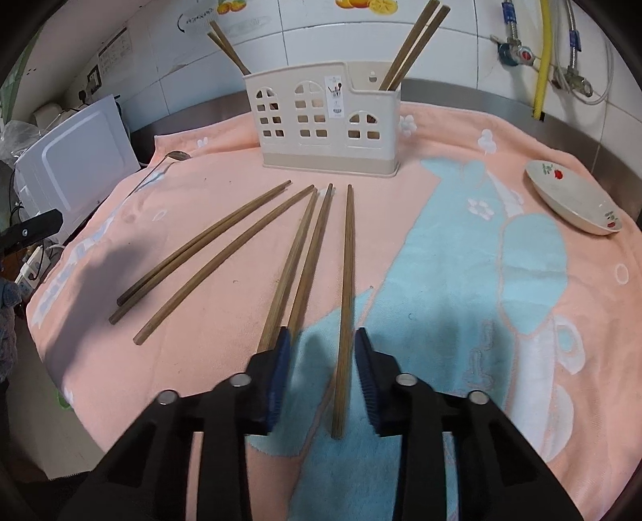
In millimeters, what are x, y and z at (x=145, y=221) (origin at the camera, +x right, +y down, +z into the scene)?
(-255, -75, 288)

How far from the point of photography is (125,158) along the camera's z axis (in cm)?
42.5

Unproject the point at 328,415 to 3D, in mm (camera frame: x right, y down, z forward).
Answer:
(4, 77, 116)

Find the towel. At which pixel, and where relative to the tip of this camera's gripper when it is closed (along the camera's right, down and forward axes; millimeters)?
[441, 132], offset (199, -266, 193)

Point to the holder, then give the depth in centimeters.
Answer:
[321,120], 24.8 centimeters

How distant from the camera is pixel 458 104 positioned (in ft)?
0.934

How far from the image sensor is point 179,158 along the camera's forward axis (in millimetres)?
400

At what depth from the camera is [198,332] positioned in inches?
6.25

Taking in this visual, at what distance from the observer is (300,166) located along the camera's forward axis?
1.012ft

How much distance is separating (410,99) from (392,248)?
0.295 meters

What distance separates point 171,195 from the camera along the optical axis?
1.057ft

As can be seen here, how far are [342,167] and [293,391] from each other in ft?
0.843

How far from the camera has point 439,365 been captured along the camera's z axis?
0.125 metres

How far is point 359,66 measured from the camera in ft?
0.737

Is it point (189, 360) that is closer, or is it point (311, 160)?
point (189, 360)

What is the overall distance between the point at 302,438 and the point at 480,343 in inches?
4.73

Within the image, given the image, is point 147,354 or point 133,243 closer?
point 147,354

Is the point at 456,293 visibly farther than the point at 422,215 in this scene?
No

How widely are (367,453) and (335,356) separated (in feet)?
0.200
